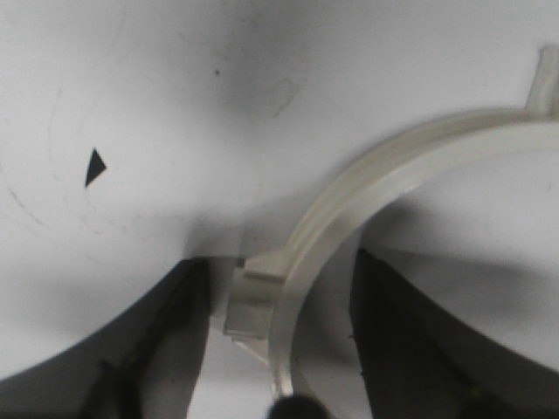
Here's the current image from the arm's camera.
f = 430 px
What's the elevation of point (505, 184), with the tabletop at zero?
0.0 centimeters
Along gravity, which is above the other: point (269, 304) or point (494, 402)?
point (494, 402)
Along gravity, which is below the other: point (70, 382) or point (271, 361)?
point (271, 361)
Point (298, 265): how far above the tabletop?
1.6 centimeters
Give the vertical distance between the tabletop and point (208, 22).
0.0 centimeters
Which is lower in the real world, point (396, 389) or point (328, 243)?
point (328, 243)
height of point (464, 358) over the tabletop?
5.5 centimeters
